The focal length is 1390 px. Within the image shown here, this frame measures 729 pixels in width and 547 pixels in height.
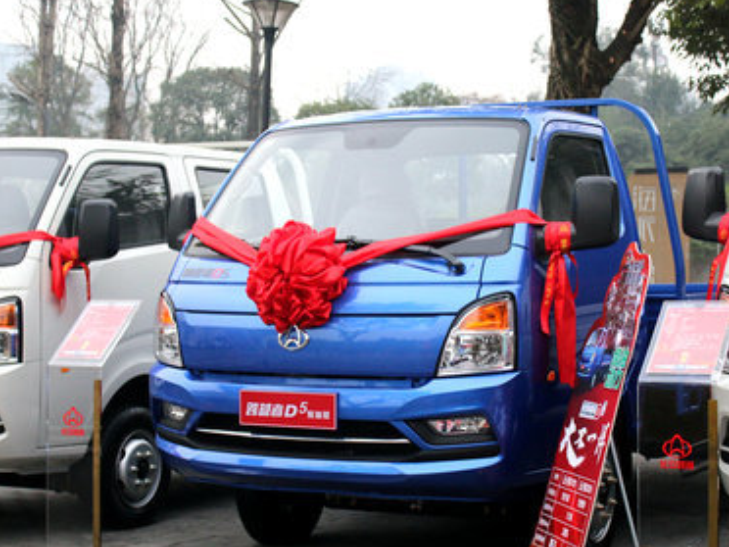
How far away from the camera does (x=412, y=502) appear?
6014 millimetres

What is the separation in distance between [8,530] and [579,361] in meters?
3.55

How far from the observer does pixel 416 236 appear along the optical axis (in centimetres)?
619

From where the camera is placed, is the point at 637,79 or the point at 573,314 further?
the point at 637,79

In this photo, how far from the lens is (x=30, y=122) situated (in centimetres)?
5695

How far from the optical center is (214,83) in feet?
170

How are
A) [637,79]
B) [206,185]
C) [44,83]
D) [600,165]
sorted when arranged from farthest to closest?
[637,79]
[44,83]
[206,185]
[600,165]

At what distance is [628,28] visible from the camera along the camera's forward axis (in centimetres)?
1413

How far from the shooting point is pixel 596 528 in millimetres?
6321

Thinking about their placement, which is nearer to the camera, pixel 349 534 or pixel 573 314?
pixel 573 314

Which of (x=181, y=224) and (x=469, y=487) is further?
(x=181, y=224)

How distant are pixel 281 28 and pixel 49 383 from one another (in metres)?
11.6

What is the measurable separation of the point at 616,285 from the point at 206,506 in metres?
3.59

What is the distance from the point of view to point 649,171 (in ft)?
46.6

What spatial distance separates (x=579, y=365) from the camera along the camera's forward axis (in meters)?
6.06

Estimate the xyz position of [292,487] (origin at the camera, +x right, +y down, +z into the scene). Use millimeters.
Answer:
(-311, 927, 6025)

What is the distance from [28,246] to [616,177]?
3105mm

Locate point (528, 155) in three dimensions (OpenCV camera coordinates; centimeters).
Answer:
(76, -55, 646)

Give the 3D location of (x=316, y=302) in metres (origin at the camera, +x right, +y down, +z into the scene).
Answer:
(-0.21, 0.13, 5.96)

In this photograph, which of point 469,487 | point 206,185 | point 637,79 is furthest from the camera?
point 637,79

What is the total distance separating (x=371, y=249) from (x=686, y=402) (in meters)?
1.82

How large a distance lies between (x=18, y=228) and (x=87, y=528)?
1967 mm

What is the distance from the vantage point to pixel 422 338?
229 inches
